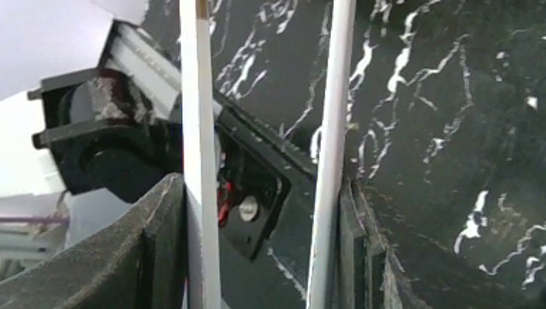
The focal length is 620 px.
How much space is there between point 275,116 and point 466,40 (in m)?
0.176

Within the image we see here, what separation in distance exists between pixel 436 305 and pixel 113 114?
0.386m

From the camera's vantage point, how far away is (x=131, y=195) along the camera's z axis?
0.469m

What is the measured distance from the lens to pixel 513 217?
1.009ft

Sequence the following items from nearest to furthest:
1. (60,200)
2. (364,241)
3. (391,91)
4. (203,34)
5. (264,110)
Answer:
(364,241) → (203,34) → (391,91) → (264,110) → (60,200)

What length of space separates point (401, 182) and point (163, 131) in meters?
0.199

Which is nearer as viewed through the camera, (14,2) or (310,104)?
(310,104)

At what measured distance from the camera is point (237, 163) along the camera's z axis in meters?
0.502

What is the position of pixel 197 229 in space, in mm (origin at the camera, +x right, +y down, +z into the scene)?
(-16, 16, 134)

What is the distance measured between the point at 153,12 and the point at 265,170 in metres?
0.314

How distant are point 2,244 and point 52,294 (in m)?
0.746

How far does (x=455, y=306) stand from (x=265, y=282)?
39.2 centimetres

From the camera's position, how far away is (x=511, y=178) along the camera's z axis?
31.3cm

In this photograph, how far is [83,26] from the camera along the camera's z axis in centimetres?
74.2

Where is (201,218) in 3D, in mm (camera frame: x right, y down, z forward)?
(-15, 14, 135)

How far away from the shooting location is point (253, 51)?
0.521 metres

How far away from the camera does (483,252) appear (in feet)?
1.044

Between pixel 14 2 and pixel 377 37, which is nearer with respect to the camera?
pixel 377 37

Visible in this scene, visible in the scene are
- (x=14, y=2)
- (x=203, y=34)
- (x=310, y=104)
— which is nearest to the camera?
(x=203, y=34)

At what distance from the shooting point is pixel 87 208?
2.469ft

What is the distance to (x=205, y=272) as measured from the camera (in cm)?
13.0

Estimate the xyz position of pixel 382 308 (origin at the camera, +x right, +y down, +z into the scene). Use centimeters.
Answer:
(1.4, 2.0, 8.2)

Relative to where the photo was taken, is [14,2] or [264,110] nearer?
[264,110]
